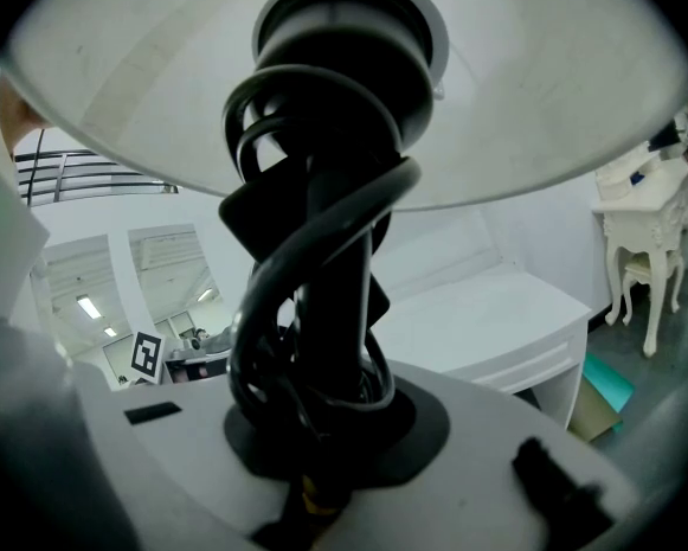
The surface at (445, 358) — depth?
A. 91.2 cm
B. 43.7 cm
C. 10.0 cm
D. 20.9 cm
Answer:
B
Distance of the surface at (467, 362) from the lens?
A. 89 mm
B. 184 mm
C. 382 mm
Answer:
C
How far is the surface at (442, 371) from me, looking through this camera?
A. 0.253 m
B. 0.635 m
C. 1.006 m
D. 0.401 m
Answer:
D
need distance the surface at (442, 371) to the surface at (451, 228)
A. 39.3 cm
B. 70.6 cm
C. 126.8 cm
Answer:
B
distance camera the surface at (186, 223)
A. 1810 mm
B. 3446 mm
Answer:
A
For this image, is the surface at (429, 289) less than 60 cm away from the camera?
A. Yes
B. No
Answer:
B
